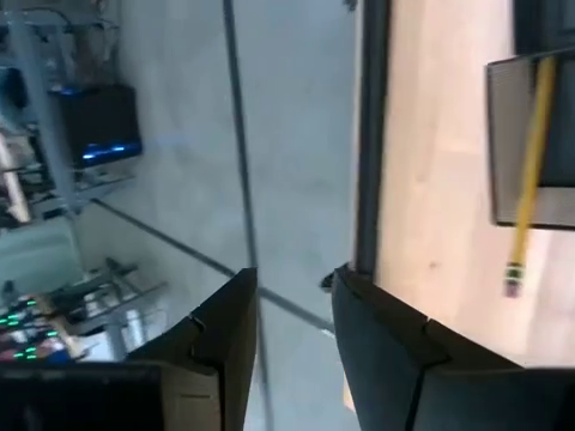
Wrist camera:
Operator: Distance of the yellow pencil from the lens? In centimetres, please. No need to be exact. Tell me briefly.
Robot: Depth: 24 cm.
